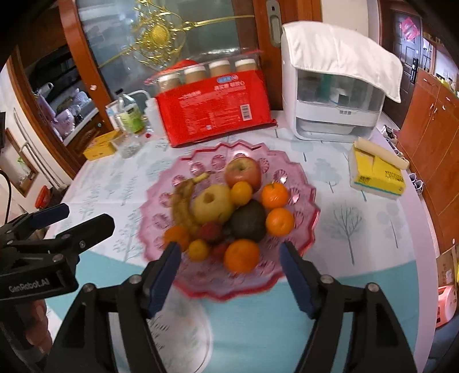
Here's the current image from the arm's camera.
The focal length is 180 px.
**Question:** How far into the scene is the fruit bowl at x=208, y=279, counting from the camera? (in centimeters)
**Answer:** Close to 20.9 centimeters.

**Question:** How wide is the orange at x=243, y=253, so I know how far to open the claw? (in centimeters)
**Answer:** Maybe 4.4 centimeters.

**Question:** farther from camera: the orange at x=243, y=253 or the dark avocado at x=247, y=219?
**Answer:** That's the dark avocado.

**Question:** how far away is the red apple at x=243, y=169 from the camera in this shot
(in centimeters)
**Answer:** 27.5 centimeters.

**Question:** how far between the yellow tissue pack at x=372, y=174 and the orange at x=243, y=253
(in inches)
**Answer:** roughly 11.4 inches

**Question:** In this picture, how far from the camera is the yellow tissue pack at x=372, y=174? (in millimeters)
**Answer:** The camera is 258 millimeters from the yellow tissue pack at x=372, y=174.

